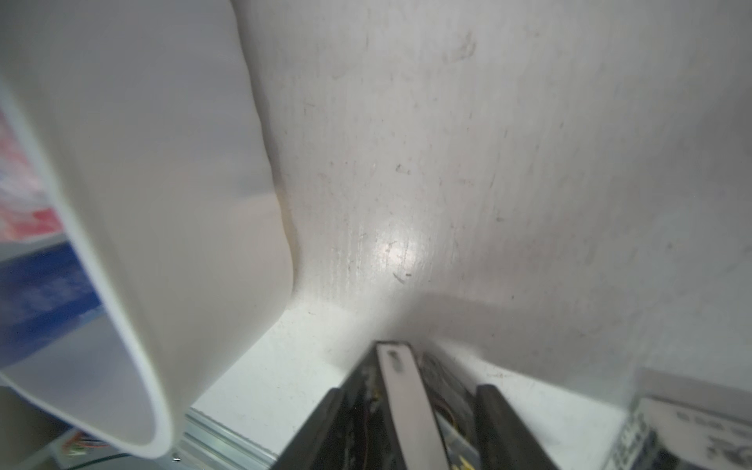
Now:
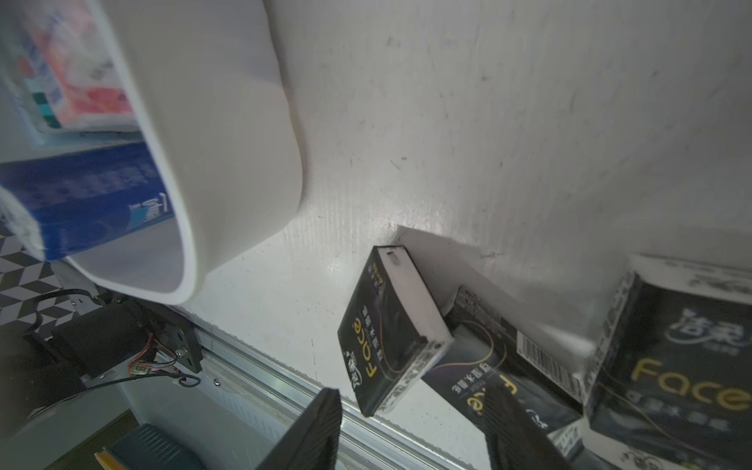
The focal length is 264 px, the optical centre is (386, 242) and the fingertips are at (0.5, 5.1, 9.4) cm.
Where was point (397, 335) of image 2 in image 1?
out of view
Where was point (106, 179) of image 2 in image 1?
[51, 291]
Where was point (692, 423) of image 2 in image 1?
out of view
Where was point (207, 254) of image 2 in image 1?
[180, 398]
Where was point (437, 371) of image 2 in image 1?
out of view
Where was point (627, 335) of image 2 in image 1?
out of view
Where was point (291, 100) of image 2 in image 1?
[283, 202]
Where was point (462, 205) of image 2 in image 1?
[470, 327]
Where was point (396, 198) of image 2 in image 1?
[398, 307]
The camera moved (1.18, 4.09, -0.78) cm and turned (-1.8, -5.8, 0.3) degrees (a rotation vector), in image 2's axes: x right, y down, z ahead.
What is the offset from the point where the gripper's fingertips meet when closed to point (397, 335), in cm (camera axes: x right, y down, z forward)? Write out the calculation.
In image 1: out of view, so can't triangulate
Depth by eye ≈ 9.9 cm
Right of the camera ≈ 0.4 cm
Down from the camera ≈ 3.3 cm
Offset = (right, down, depth) - fingertips = (0.4, 3.3, 9.9) - (0.5, 5.1, 9.4) = (-0.1, -1.8, 0.5) cm
Would closing now pinch that exact spot? maybe
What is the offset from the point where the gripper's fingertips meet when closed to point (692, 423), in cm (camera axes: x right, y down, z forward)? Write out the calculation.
In image 1: out of view, so can't triangulate
Depth by eye ≈ 8.3 cm
Right of the camera ≈ 9.7 cm
Down from the camera ≈ 5.4 cm
Offset = (right, down, depth) - fingertips = (9.7, 5.4, 8.3) - (0.5, 5.1, 9.4) = (9.2, 0.3, -1.1) cm
Would closing now pinch that exact spot? no
